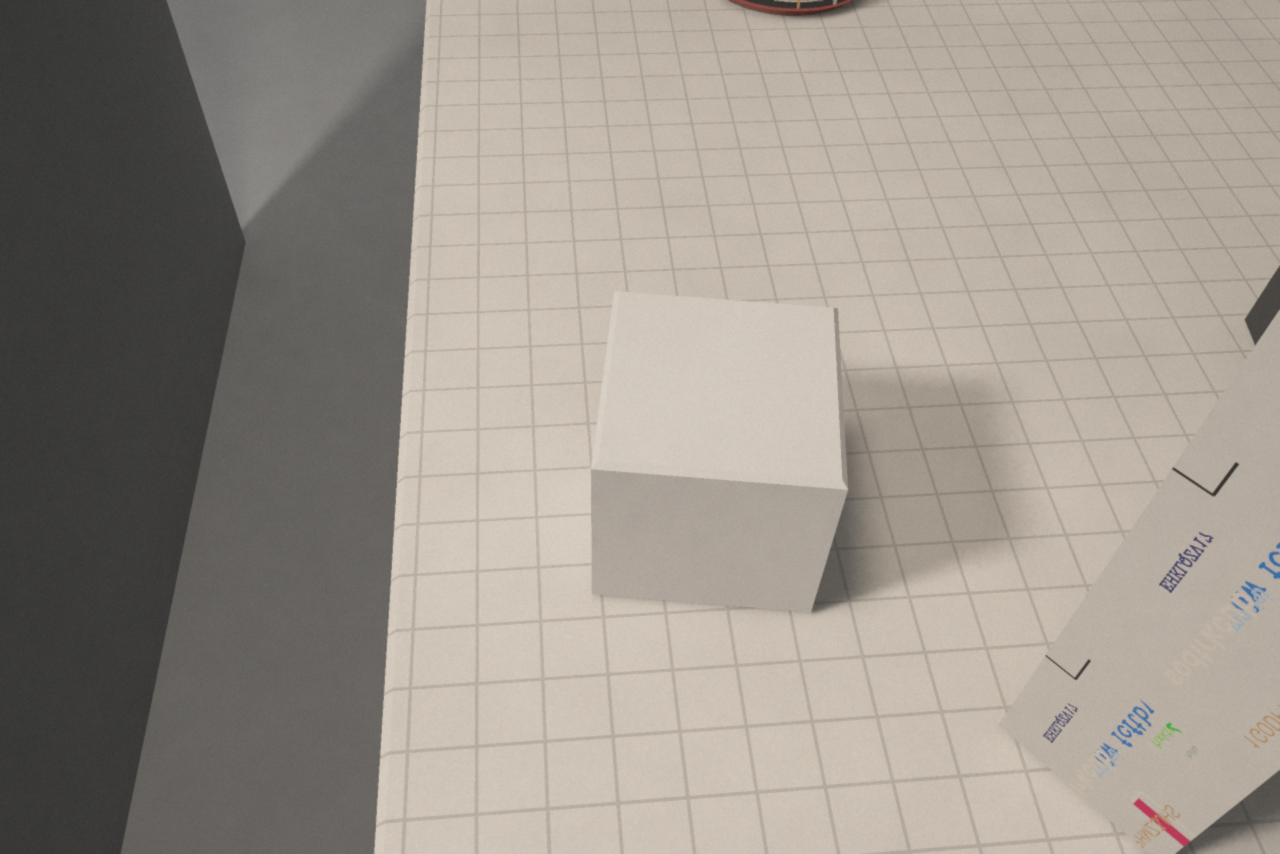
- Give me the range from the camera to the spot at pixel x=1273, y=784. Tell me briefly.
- Around 20.8 cm.
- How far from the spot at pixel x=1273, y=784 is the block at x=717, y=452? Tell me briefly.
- Somewhere around 12.5 cm.
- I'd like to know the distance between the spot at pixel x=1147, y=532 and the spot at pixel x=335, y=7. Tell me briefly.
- About 188.0 cm apart.
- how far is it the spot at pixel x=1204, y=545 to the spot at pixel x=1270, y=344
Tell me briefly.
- roughly 3.5 cm
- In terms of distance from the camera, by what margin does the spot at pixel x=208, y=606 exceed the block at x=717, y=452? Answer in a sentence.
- I'd say 89.6 cm.
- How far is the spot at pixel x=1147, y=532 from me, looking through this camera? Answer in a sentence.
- Its depth is about 15.8 cm.
